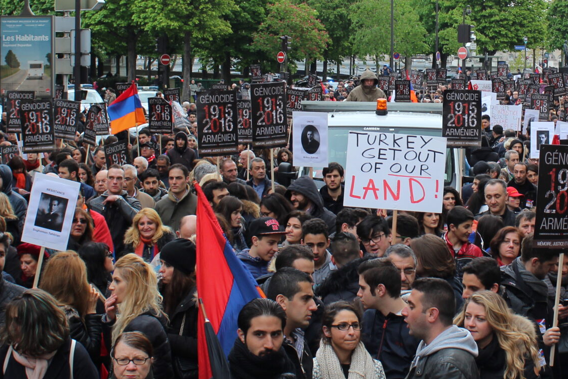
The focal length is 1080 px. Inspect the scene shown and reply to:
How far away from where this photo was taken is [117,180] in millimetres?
11045

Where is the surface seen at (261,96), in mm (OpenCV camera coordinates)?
(-278, -1150, 13428)

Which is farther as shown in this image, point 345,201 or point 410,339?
point 345,201

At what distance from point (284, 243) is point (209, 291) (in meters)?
3.03

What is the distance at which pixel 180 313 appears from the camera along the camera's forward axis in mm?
6312

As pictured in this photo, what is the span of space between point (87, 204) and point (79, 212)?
4.16 ft

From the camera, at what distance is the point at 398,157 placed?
9.22m

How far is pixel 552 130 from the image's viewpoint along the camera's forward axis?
16384 millimetres

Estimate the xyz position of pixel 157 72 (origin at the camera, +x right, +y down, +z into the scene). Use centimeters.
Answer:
(-898, -835, 7774)

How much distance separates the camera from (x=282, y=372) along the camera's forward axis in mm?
4891

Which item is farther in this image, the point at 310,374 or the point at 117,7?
the point at 117,7

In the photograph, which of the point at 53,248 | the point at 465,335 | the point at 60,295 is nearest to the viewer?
the point at 465,335

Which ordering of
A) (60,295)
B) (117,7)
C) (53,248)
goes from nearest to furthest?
(60,295), (53,248), (117,7)

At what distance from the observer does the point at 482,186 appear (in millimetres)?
11699

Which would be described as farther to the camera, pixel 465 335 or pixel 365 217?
pixel 365 217

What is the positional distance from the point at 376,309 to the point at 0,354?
1944 mm

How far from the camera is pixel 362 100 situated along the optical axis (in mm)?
16142

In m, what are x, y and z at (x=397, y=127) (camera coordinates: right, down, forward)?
(1.32, -0.72, 12.57)

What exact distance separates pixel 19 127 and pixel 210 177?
9277mm

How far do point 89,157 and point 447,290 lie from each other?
12768mm

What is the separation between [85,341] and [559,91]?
26072 mm

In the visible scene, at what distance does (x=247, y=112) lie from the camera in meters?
13.8

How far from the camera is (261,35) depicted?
72790 millimetres
